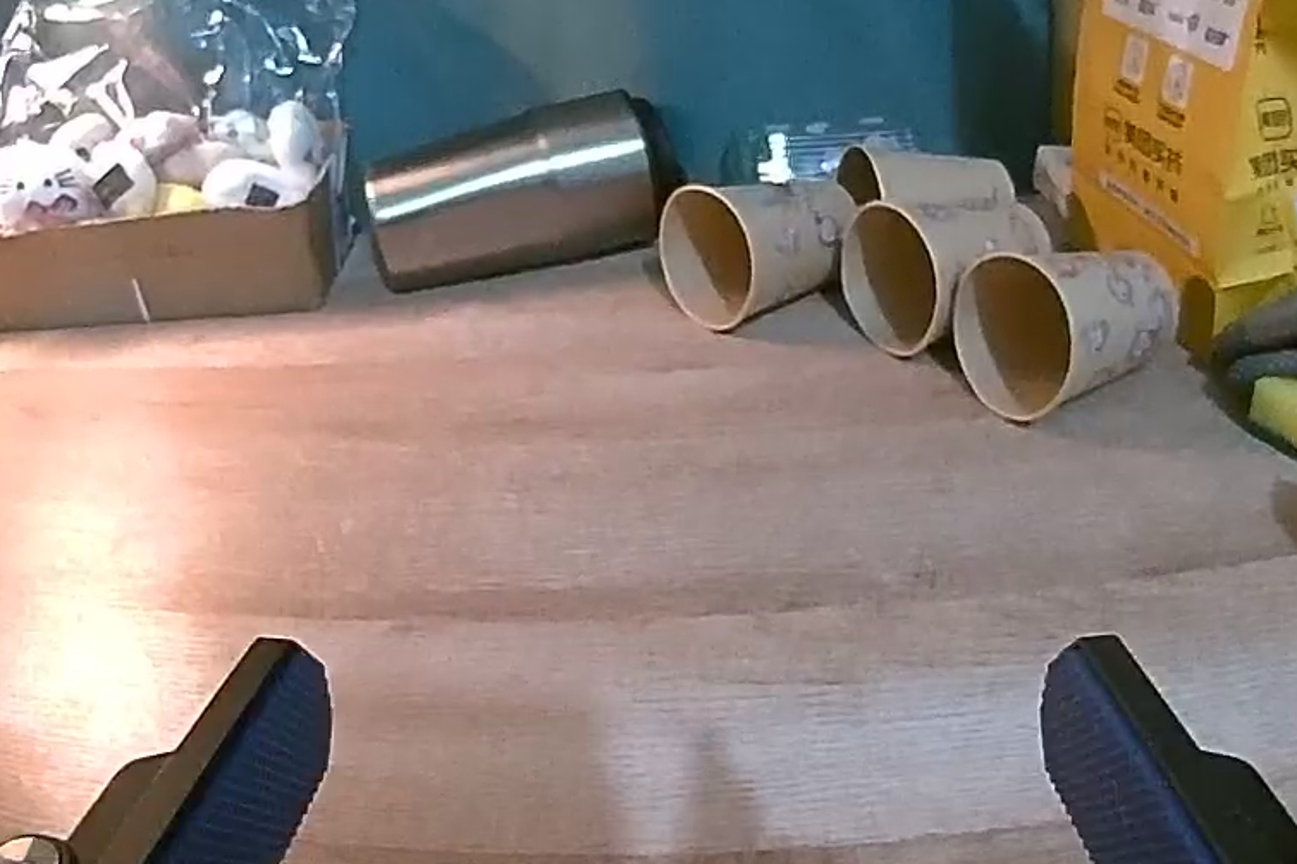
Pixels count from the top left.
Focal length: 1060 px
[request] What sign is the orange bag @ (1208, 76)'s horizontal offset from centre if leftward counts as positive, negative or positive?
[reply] Negative.
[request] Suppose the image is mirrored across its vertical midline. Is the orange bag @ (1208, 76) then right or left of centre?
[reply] Left.
